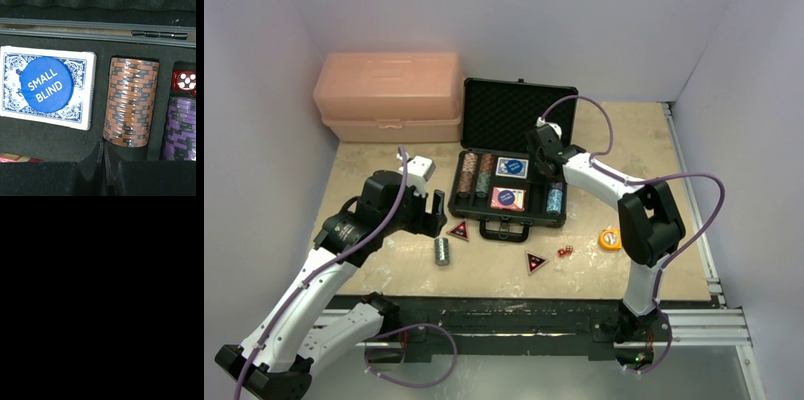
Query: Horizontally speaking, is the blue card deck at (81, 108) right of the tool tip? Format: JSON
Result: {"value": false}
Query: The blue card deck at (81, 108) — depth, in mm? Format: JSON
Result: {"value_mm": 153}
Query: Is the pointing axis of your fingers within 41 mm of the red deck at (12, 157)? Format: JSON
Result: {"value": false}
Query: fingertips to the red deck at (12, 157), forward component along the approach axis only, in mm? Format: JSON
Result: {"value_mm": 8}
